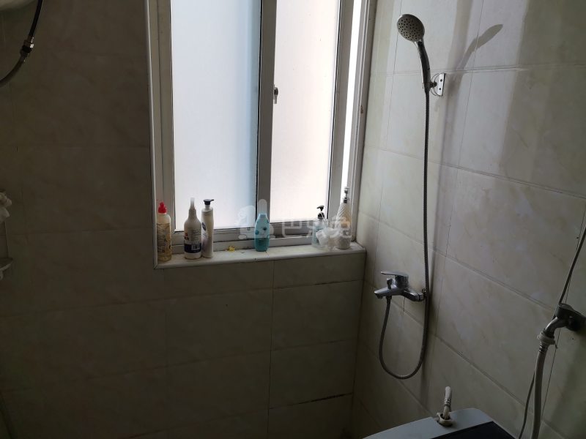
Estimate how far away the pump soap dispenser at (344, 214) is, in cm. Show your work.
Edge pixels: (344, 187), (344, 249)
Real span ≈ 27.8 cm
Span in the image = 249 − 187 = 62 px
Focal length ≈ 460 px
Distance = focal length × real span / span in the image = 460 × 27.8 / 62 = 206.3 cm
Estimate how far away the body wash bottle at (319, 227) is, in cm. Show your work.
Edge pixels: (323, 205), (314, 245)
Real span ≈ 18.6 cm
Span in the image = √((323 − 314)² + (245 − 205)²) = 41 px
Distance = focal length × real span / span in the image = 460 × 18.6 / 41 = 208.7 cm
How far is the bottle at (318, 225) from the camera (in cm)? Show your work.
Edge pixels: (323, 205), (313, 245)
Real span ≈ 18.6 cm
Span in the image = √((323 − 313)² + (245 − 205)²) = 41 px
Distance = focal length × real span / span in the image = 460 × 18.6 / 41 = 208.7 cm
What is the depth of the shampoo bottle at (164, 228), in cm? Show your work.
Edge pixels: (163, 201), (164, 262)
Real span ≈ 23.6 cm
Span in the image = √((164 − 163)² + (262 − 201)²) = 61 px
Distance = focal length × real span / span in the image = 460 × 23.6 / 61 = 178.0 cm
